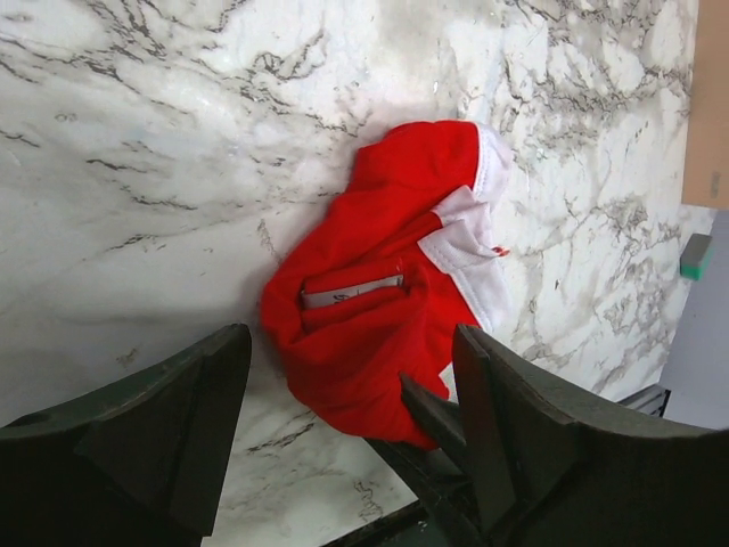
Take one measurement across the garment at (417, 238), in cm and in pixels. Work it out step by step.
Actual size ≈ 12.8 cm
Edge pixels: (323, 419), (478, 124)
Size in pixels = √((478 - 323)² + (419 - 124)²) = 333 px
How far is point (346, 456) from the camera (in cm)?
21.2
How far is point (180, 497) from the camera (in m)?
0.096
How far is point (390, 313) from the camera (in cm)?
15.5
